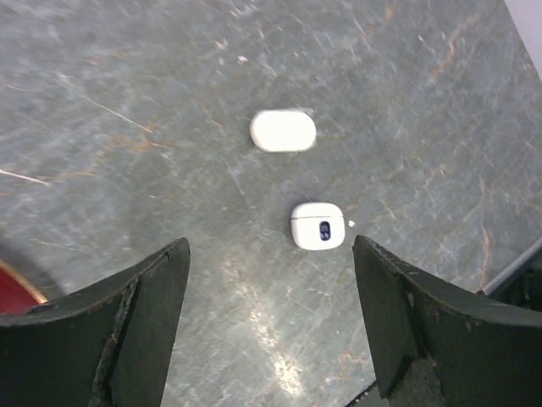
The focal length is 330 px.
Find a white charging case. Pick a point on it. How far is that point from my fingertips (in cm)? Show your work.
Where the fingertips would meet: pixel (272, 246), depth ≈ 14.9 cm
White charging case: pixel (317, 220), depth ≈ 30.8 cm
Ahead = object depth - fingertip depth = 30.8 - 14.9 = 15.9 cm
Right of the fingertips ≈ 4.0 cm
Down from the fingertips ≈ -0.4 cm
Distance = √(ahead² + right² + down²) = √(15.9² + 4.0² + (-0.4)²) = 16.4 cm
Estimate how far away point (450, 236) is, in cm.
40.2
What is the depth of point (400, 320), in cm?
9.5
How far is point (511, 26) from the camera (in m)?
0.538
